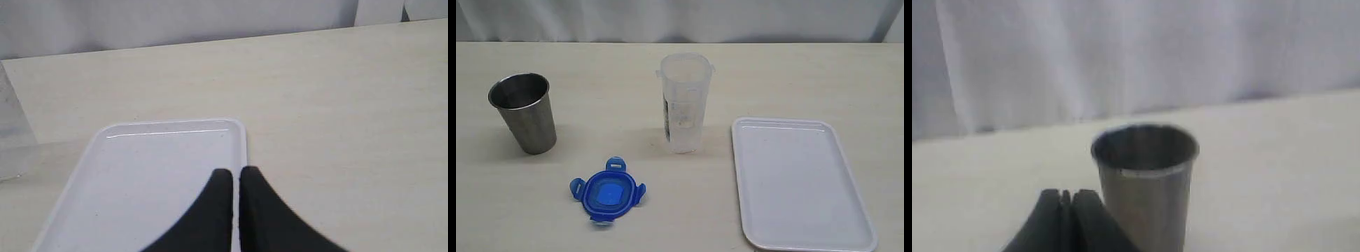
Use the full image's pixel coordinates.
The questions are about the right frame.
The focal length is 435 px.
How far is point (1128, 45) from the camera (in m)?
0.678
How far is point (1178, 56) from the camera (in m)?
0.695
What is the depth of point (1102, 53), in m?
0.679
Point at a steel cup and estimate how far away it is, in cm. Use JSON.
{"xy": [1148, 185], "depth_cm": 33.5}
